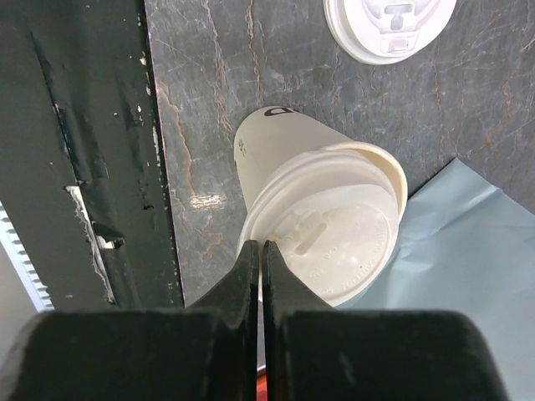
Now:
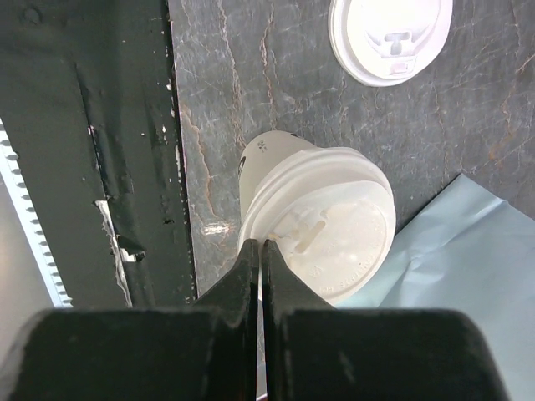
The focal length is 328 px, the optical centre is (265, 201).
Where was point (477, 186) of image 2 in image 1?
[471, 172]
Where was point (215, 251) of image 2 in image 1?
[198, 237]
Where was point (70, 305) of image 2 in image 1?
[46, 293]
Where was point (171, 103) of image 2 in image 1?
[146, 79]
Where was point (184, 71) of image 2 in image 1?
[160, 43]
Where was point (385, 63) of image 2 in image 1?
[384, 39]
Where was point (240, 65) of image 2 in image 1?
[223, 37]
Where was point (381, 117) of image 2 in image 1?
[376, 97]
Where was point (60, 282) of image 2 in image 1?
[33, 270]
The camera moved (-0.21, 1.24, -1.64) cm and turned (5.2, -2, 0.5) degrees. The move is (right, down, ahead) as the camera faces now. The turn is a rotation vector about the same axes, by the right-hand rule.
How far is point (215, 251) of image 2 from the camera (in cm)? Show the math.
Match in image 1: (198, 237)
Lens distortion: small
With the camera's turn undone = (198, 237) rotated by (-5.2, 2, -0.5) degrees = (209, 268)
Disparity in y = 268 - 251 = 17 px
Pixels from centre = 268 - 201 = 67 px
Depth = (focal length * move down - pixels from centre * move ahead) / disparity = (328 * 1.24 - 67 * (-1.64)) / 17 = (406.72 - (-109.88)) / 17 = 516.6 / 17 = 30.4 cm
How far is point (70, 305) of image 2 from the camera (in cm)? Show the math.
Match in image 1: (46, 293)
Lens distortion: small
With the camera's turn undone = (46, 293) rotated by (-5.2, 2, -0.5) degrees = (57, 325)
Disparity in y = 325 - 305 = 20 px
Pixels from centre = 325 - 201 = 124 px
Depth = (focal length * move down - pixels from centre * move ahead) / disparity = (328 * 1.24 - 124 * (-1.64)) / 20 = (406.72 - (-203.36)) / 20 = 610.08 / 20 = 30.5 cm
